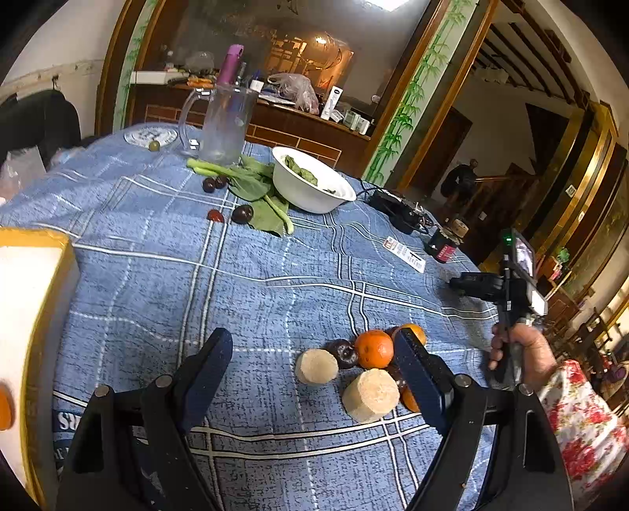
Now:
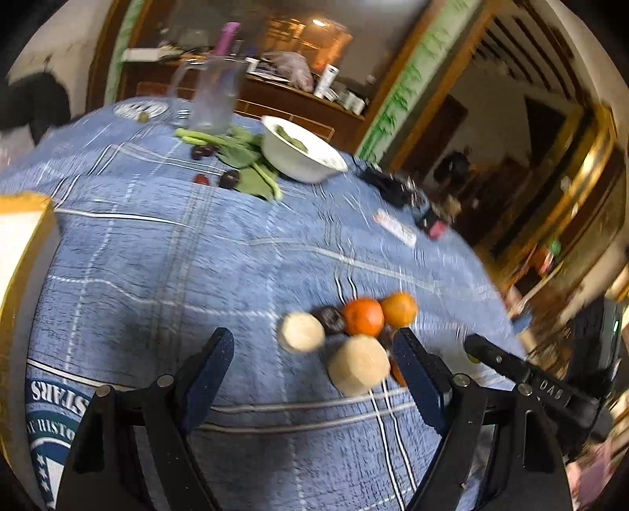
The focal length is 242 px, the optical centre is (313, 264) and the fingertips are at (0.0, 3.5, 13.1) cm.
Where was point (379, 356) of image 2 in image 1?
[389, 385]
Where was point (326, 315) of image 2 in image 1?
[339, 348]
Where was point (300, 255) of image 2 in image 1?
[314, 291]
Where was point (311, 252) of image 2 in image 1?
[324, 287]
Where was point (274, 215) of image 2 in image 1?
[287, 250]
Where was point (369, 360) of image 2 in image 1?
[379, 390]
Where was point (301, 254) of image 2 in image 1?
[314, 289]
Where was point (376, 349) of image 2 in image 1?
[386, 379]
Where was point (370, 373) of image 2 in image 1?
[380, 401]
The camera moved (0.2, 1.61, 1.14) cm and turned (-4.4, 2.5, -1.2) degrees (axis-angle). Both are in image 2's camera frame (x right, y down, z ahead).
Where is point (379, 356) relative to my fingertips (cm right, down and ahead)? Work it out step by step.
Match in image 1: (389, 385)
Lens distortion: too large to triangulate
Estimated depth: about 15.4 cm
Right of the camera: about 4.6 cm
Down from the camera: about 6.3 cm
From the fingertips = (right, down, depth) - fingertips = (4.6, 6.3, 15.4) - (0.0, 3.5, 13.1) = (4.6, 2.8, 2.3) cm
Would the fingertips close on that exact spot? no
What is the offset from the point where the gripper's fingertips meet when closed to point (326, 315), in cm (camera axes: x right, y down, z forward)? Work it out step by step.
Match in image 1: (339, 348)
Lens distortion: too large to triangulate
Estimated depth: about 17.5 cm
Right of the camera = (x - centre x) * depth / focal length = (326 - 313) * 17.5 / 242 = 0.9 cm
Down from the camera = (y - centre y) * depth / focal length = (315 - 264) * 17.5 / 242 = 3.7 cm
From the fingertips = (right, down, depth) - fingertips = (0.9, 3.7, 17.5) - (0.0, 3.5, 13.1) = (0.9, 0.2, 4.4) cm
Would the fingertips close on that exact spot? no
